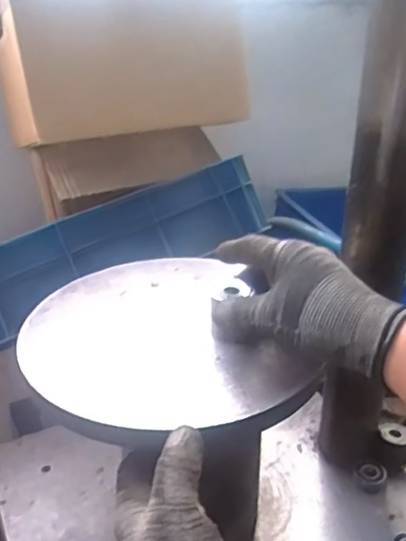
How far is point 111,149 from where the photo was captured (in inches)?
29.76

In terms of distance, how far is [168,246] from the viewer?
735 mm

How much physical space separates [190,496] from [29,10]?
0.583m

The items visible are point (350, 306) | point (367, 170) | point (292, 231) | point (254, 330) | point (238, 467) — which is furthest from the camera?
point (292, 231)

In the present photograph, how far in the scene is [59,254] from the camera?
27.48 inches

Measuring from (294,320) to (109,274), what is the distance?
0.798ft

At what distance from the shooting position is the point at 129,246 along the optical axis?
0.725 metres

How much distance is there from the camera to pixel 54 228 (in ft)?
2.281

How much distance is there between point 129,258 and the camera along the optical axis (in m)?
0.726

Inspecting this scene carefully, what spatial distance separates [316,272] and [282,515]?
0.927 feet

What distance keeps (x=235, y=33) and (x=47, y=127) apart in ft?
0.877

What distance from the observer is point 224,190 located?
749 mm

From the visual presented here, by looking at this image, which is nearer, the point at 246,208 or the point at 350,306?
the point at 350,306

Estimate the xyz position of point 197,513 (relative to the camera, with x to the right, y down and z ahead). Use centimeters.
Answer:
(-0.3, 13.9, 31.8)

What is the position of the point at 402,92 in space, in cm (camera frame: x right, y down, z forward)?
(15.7, -14.0, 43.4)

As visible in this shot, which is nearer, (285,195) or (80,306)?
(80,306)

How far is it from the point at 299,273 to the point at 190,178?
38.0 cm

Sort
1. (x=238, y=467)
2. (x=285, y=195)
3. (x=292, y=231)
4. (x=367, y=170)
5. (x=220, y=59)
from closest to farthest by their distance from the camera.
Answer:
(x=367, y=170) < (x=238, y=467) < (x=220, y=59) < (x=292, y=231) < (x=285, y=195)

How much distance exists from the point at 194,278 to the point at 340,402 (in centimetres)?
21.4

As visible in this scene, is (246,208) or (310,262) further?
(246,208)

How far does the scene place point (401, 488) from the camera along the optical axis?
0.577m

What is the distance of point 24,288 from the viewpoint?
684 mm

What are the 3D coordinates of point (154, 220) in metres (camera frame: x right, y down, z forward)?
(-0.063, -0.065, 0.731)
